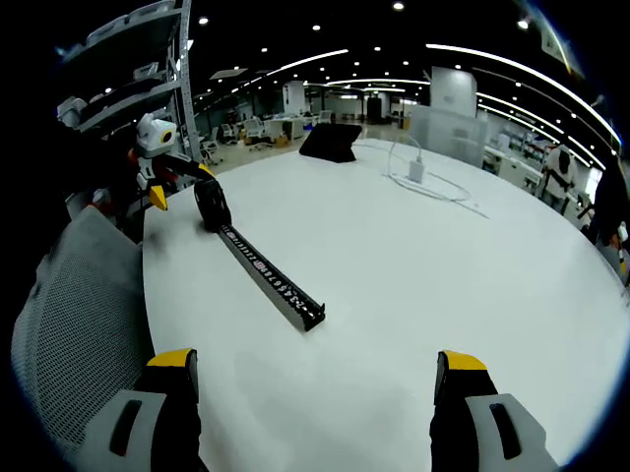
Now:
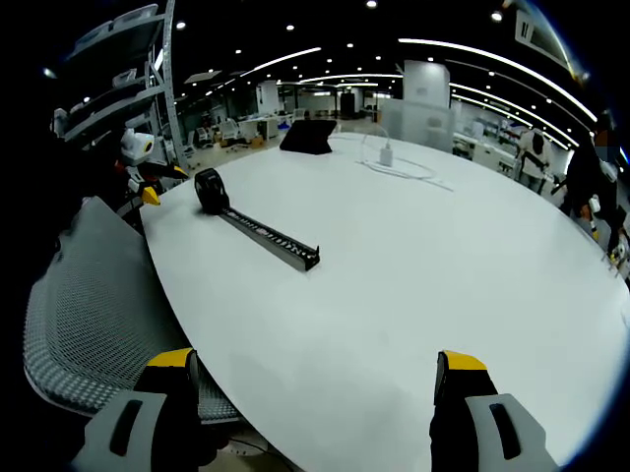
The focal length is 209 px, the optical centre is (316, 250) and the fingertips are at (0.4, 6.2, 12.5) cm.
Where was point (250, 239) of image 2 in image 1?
[246, 273]
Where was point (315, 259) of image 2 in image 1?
[318, 317]
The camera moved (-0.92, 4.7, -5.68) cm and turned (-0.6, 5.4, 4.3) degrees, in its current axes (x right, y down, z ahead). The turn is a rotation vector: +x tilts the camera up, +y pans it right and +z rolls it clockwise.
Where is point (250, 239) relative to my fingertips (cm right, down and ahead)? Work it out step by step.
Match in image 1: (246, 273)
Lens distortion: small
Corrected for the turn = (246, 273) rotated by (0.6, -5.4, -4.3) degrees = (225, 278)
Shift in y = 278 - 239 = 39 px
Pixels from centre = 278 - 250 = 28 px
Depth = (focal length × move down - pixels from centre × move ahead) / shift = (209 × 4.7 - 28 × (-5.68)) / 39 = (982.3 - (-159.04)) / 39 = 1141.34 / 39 = 29.3 cm
Right of the camera ≈ -9.5 cm
Down from the camera ≈ -1.7 cm
From the fingertips = (right, down, depth) - fingertips = (-9.5, -1.7, 29.3) - (0.4, 6.2, 12.5) = (-9.9, -7.9, 16.8) cm
Between the fingers? no
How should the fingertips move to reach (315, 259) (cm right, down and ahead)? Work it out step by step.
Match in image 1: (318, 317)
Lens distortion: small
Corrected for the turn = (318, 317) rotated by (0.6, -5.4, -4.3) degrees = (303, 315)
Shift in y = 315 - 259 = 56 px
Pixels from centre = 315 - 250 = 65 px
Depth = (focal length × move down - pixels from centre × move ahead) / shift = (209 × 4.7 - 65 × (-5.68)) / 56 = (982.3 - (-369.2)) / 56 = 1351.5 / 56 = 24.1 cm
Right of the camera = (x - centre x) × depth / focal length = (315 - 316) × 24.1 / 209 = -0.1 cm
Down from the camera = (y - centre y) × depth / focal length = (259 - 250) × 24.1 / 209 = 1.0 cm
From the fingertips = (right, down, depth) - fingertips = (-0.1, 1.0, 24.1) - (0.4, 6.2, 12.5) = (-0.5, -5.2, 11.6) cm
Between the fingers? no
